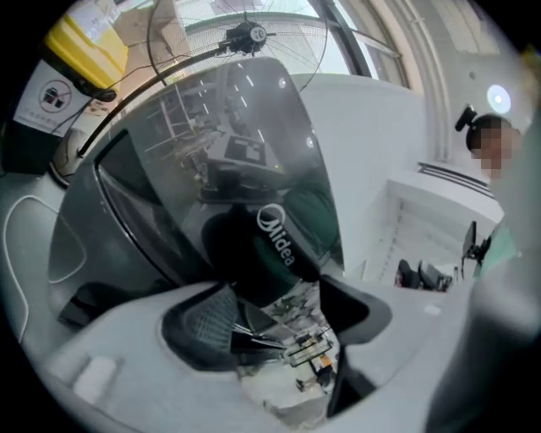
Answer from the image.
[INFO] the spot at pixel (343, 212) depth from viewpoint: 1.25 metres
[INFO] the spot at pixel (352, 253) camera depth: 1.68 metres
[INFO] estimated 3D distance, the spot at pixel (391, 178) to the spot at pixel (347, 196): 0.95 metres
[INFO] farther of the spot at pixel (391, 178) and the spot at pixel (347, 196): The spot at pixel (391, 178)
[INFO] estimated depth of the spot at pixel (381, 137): 1.03 metres
